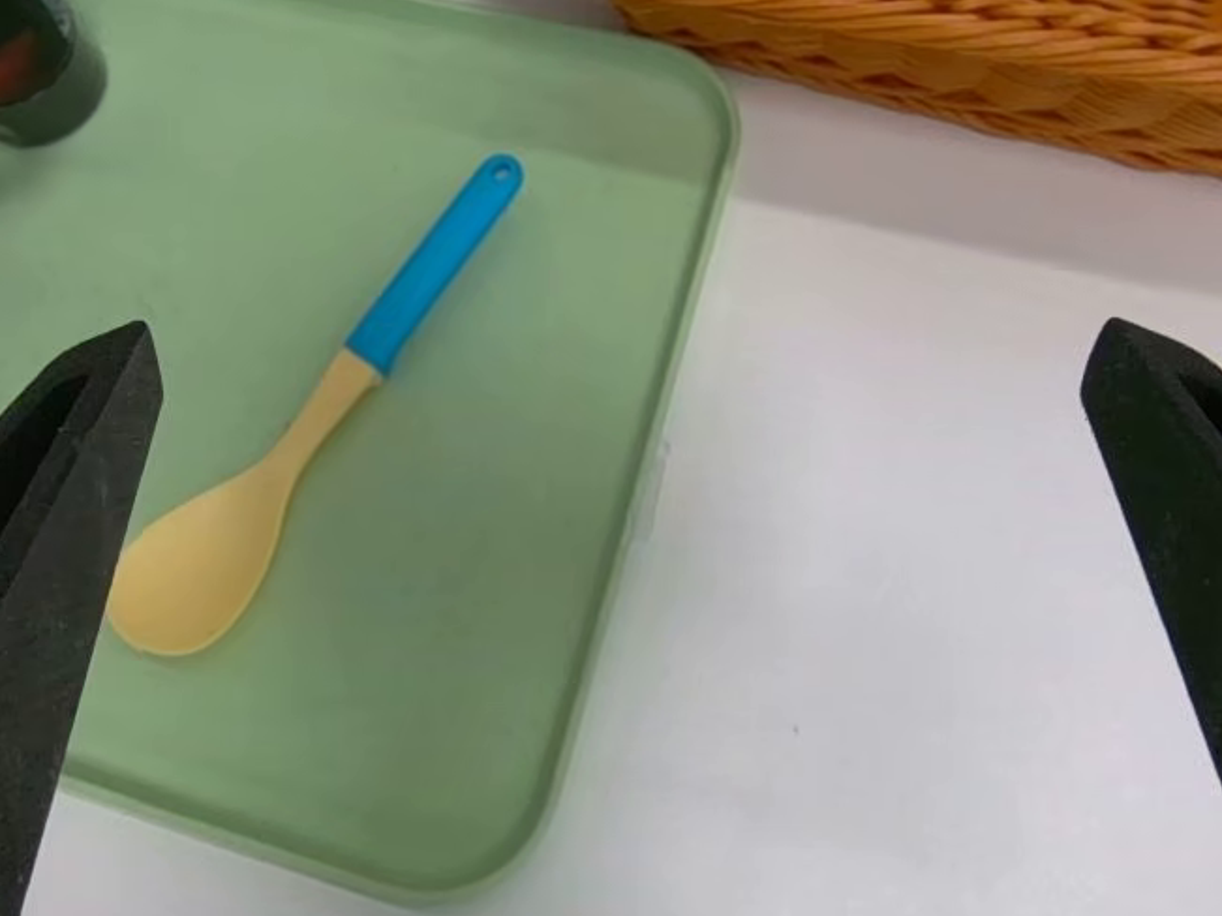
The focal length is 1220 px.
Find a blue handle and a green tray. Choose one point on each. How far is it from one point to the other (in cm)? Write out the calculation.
Blue handle: pixel (374, 342), depth ≈ 36.0 cm
Green tray: pixel (348, 740), depth ≈ 33.4 cm
Offset in the image plane ≈ 11.1 cm
Depth offset = 36.0 - 33.4 = 2.6 cm
Straight-line distance = sqrt(offset in the image plane^2 + depth offset^2) = sqrt(11.1^2 + 2.6^2) = 11.4 cm
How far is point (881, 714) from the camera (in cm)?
32.5
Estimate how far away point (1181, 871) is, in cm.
30.5
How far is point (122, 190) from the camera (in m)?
0.405
